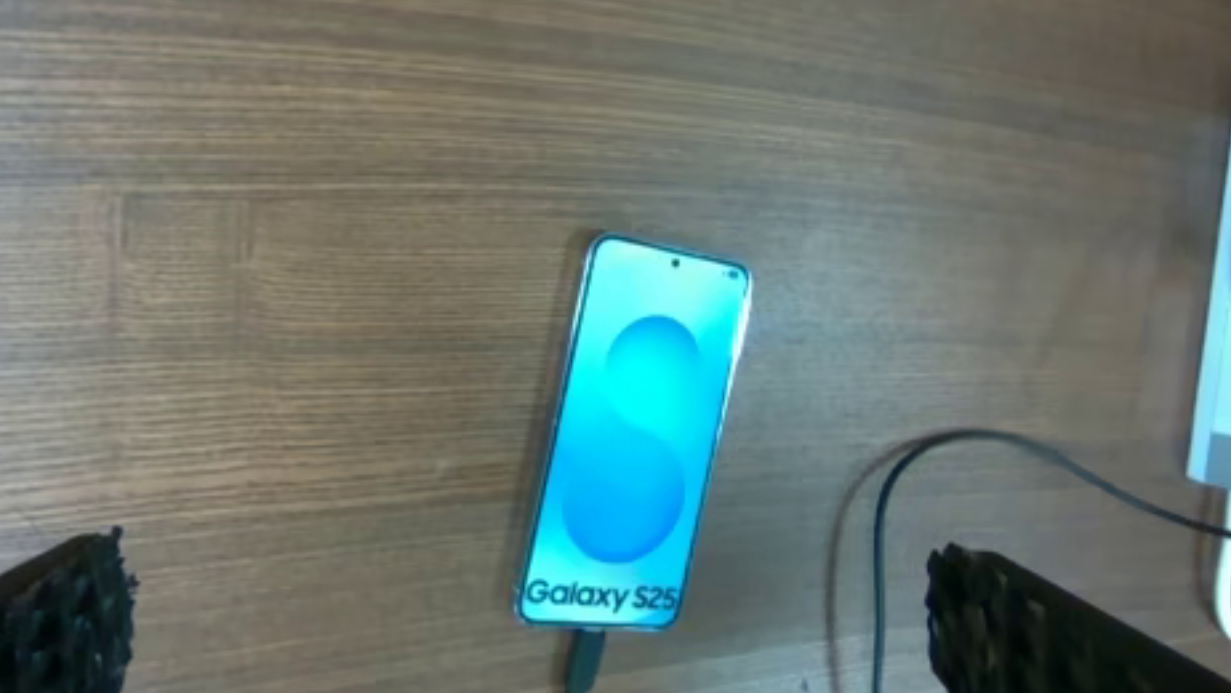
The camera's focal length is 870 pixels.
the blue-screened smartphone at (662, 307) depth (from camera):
32.4 cm
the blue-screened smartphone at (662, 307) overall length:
14.5 cm
